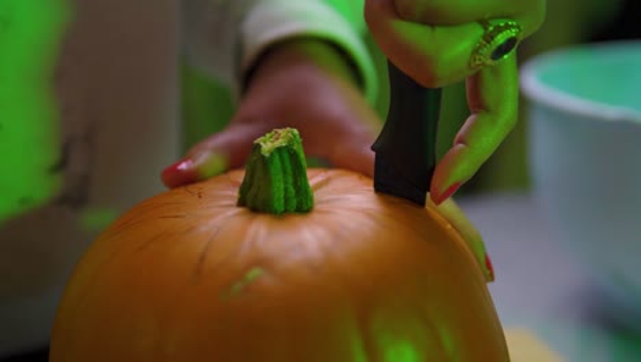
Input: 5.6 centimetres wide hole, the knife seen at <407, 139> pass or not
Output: yes
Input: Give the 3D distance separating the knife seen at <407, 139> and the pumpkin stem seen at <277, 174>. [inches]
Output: approximately 2.6 inches
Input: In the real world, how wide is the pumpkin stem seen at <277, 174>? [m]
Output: approximately 0.031 metres
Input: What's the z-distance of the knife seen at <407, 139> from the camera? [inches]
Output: approximately 23.8 inches
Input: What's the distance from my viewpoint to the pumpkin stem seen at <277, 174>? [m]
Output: approximately 0.592 metres
